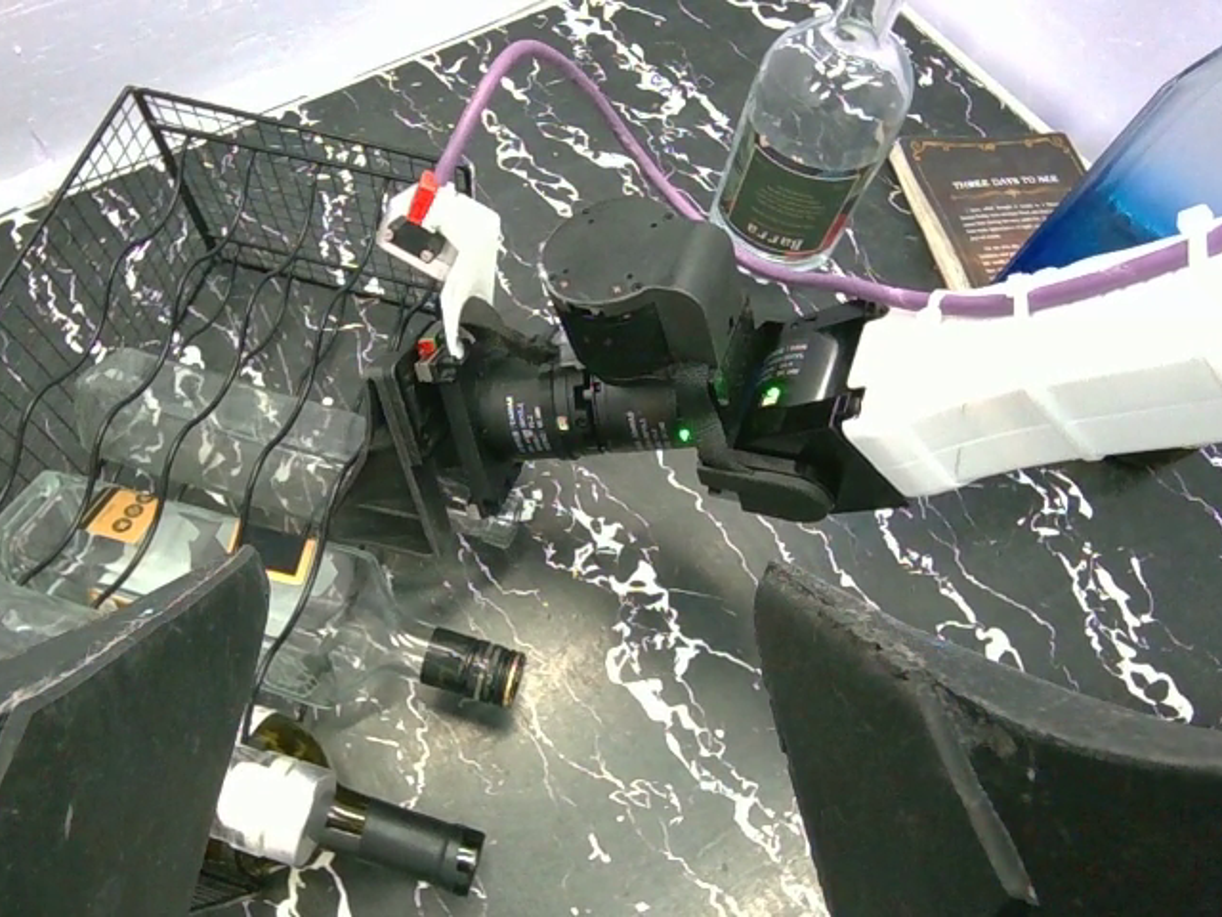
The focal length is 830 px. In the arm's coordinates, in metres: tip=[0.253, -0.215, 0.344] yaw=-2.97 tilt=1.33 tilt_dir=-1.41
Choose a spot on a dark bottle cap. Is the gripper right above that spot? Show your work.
Dark bottle cap: at (474, 667)
Where the gripper would land: (486, 763)
Error right in the picture ≈ -0.008 m
Error up in the picture ≈ 0.038 m
Picture right, in the arm's axes = (cos(yaw), sin(yaw)) = (cos(-2.97), sin(-2.97)) = (-0.985, -0.171)
Picture up, in the arm's axes = (-sin(yaw), cos(yaw)) = (0.171, -0.985)
Move = error right * picture right + error up * picture up = -0.008 * (-0.985, -0.171) + 0.038 * (0.171, -0.985) = (0.014, -0.036) m
Goal = tip + move = (0.253, -0.215) + (0.014, -0.036) = (0.267, -0.251) m
Distance to move = sqrt(0.014^2 + (-0.036)^2) = 0.039 m
Lined up (within 0.02 m)? 0.039 >= 0.02, so no
